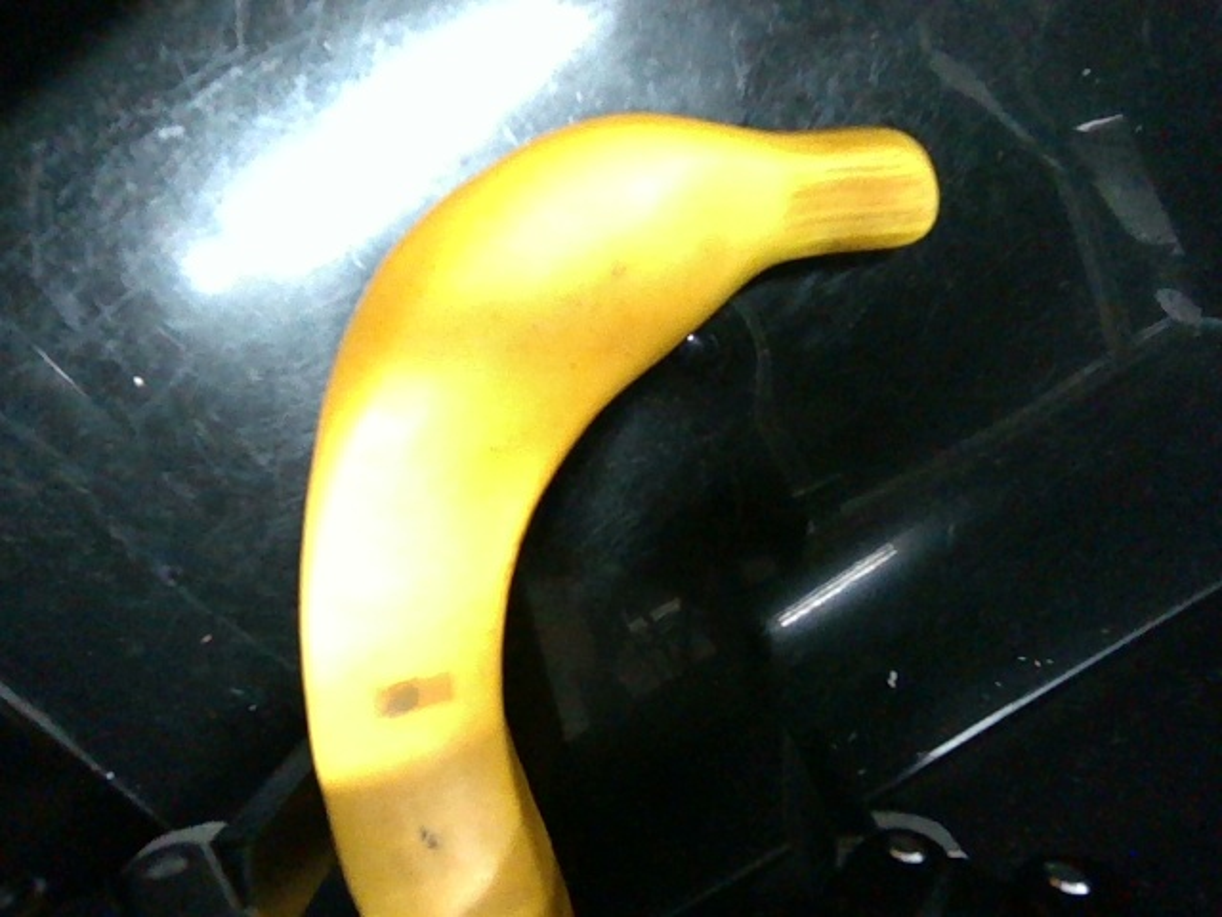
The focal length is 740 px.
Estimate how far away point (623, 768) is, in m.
0.161
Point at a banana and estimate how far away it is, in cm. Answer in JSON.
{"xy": [461, 497], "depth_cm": 10.3}
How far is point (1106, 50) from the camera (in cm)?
12.5
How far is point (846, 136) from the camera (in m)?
0.112
